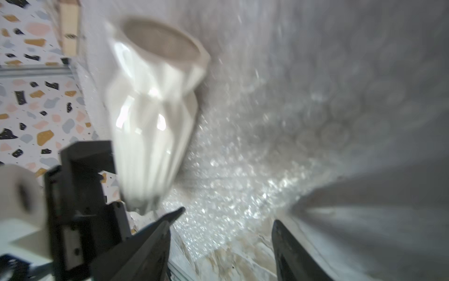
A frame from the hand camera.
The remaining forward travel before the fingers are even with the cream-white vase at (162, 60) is 1.9 cm.
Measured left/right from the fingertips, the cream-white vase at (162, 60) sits 2.9 cm to the left.
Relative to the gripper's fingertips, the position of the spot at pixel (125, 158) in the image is higher.
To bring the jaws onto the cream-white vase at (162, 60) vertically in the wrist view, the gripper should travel 8.6 cm up.
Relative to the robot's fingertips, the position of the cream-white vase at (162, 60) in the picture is higher.
